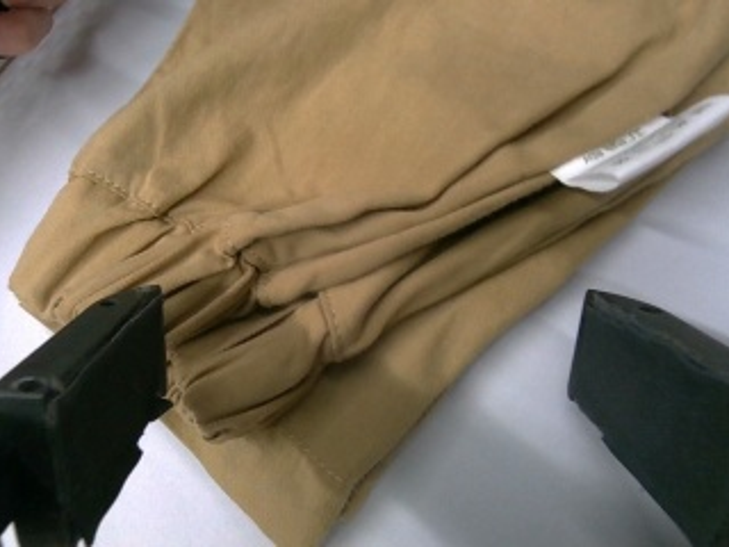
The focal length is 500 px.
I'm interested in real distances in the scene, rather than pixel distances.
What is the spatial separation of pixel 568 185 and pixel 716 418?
0.185ft

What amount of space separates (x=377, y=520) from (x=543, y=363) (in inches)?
1.96

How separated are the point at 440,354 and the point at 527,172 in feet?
0.137

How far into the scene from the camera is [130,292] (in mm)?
82

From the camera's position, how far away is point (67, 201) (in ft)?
0.435

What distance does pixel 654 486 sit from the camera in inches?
2.95

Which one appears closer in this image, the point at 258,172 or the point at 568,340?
the point at 568,340

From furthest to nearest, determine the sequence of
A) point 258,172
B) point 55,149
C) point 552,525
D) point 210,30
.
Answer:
point 55,149, point 210,30, point 258,172, point 552,525

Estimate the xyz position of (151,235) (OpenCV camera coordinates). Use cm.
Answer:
(-5.5, -1.0, 12.3)

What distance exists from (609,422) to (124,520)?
4.78 inches

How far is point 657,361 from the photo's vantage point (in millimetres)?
72

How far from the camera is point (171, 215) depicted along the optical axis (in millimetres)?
130

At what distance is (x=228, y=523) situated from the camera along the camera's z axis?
0.390ft

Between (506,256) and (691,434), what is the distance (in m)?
0.050

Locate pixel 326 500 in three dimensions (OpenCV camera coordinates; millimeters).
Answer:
(-8, 48, 104)

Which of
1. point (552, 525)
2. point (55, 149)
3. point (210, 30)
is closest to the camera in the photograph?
point (552, 525)

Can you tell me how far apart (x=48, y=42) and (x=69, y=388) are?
0.888ft

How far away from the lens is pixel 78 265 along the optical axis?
12.1 centimetres

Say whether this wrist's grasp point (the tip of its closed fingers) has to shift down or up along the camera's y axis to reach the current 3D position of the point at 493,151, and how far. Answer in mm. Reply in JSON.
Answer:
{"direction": "up", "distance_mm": 32}

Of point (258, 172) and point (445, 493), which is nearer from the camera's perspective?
point (445, 493)

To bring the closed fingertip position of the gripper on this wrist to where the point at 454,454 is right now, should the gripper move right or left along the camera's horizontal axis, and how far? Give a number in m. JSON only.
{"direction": "right", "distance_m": 0.021}

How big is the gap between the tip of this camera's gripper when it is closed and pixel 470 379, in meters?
0.031

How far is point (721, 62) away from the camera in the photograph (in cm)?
10.9

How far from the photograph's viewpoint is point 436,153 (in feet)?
0.364

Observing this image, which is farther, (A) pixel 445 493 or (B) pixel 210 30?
(B) pixel 210 30

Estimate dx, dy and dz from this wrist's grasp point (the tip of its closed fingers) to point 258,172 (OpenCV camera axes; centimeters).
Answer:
(-2.8, -3.5, 2.4)

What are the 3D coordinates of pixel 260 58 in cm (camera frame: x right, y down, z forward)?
(-2.9, -6.1, 13.7)
